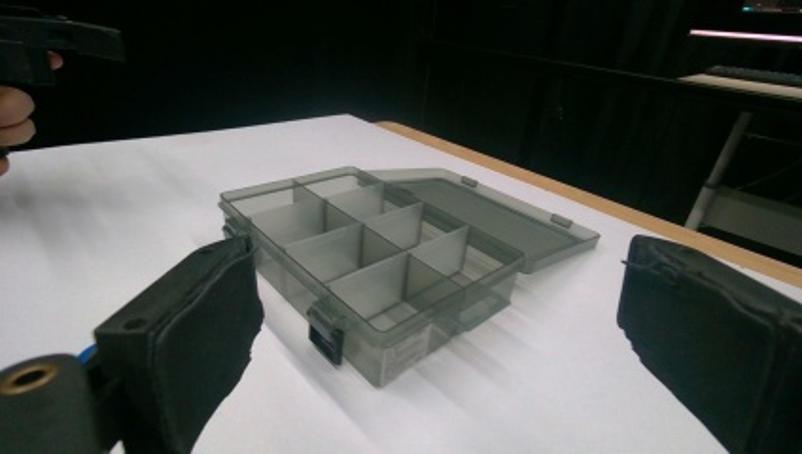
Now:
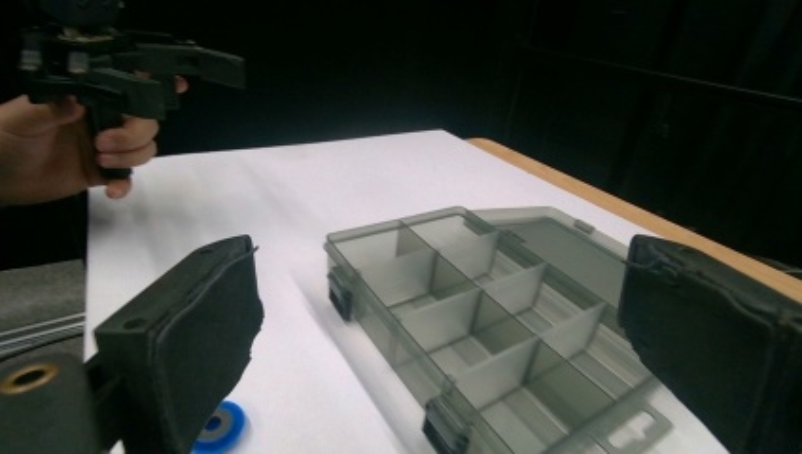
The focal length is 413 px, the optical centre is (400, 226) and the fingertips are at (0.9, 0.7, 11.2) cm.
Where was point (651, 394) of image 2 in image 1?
[495, 285]
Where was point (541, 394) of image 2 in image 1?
[416, 303]
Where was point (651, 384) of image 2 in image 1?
[495, 277]
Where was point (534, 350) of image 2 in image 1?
[406, 265]
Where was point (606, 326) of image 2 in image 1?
[475, 248]
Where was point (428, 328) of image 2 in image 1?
[317, 261]
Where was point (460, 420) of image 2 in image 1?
[333, 316]
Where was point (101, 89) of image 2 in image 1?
out of view
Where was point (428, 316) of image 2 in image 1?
[313, 248]
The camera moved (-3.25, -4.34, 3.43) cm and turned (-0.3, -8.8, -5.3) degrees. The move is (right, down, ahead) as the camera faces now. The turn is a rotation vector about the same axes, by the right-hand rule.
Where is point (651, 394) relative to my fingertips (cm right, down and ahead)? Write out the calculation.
In image 1: (495, 285)
Lens distortion: small
Corrected for the turn = (495, 285) rotated by (0.3, 8.8, 5.3) degrees = (558, 298)
Disparity in y = 298 - 394 = -96 px
Pixels from centre = 298 - 226 = 72 px
Depth = (focal length · move down - pixels from centre · move ahead) / disparity = (413 · (-4.34) - 72 · 3.43) / (-96) = (-1792.42 - 246.96) / (-96) = -2039.38 / (-96) = 21.2 cm
Right of the camera ≈ 13.1 cm
Down from the camera ≈ 8.7 cm
From the fingertips = (right, down, depth) - fingertips = (13.1, 8.7, 21.2) - (0.9, 0.7, 11.2) = (12.2, 8.0, 10.0) cm
If I closed now, would that point be between the fingertips? no
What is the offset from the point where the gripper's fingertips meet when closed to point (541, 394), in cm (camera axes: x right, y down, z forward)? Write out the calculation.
In image 1: (416, 303)
Lens distortion: small
Corrected for the turn = (416, 303) rotated by (0.3, 8.8, 5.3) degrees = (473, 306)
Disparity in y = 306 - 394 = -88 px
Pixels from centre = 306 - 226 = 80 px
Depth = (focal length · move down - pixels from centre · move ahead) / disparity = (413 · (-4.34) - 80 · 3.43) / (-88) = (-1792.42 - 274.4) / (-88) = -2066.82 / (-88) = 23.5 cm
Right of the camera = (x - centre x) · depth / focal length = (541 - 400) · 23.5 / 413 = 8.0 cm
Down from the camera = (y - centre y) · depth / focal length = (394 - 226) · 23.5 / 413 = 9.6 cm
From the fingertips = (right, down, depth) - fingertips = (8.0, 9.6, 23.5) - (0.9, 0.7, 11.2) = (7.1, 8.9, 12.3) cm
If I closed now, would that point be between the fingertips? no
